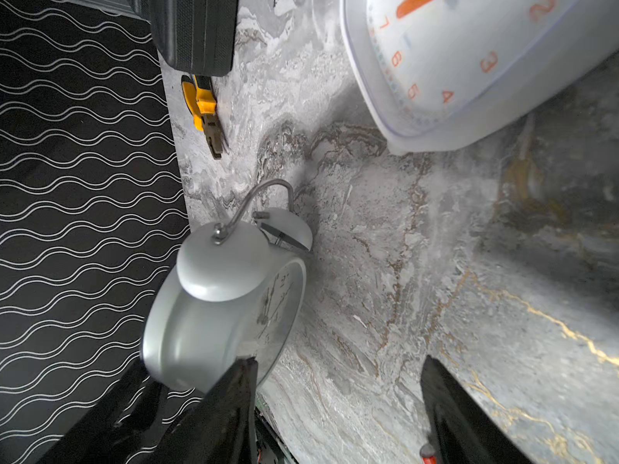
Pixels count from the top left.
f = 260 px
To get the tool pointing straight at the black case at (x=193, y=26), which way do I go and by how much, in inches? 6 to the left; 5 up
What's the straight-line gap from fingertip to the pliers, in inches? Leave out the unit. 16
Suppose you drive the end effector forward by 6.6 inches. Would you still come up short of the black case? True or false? True.
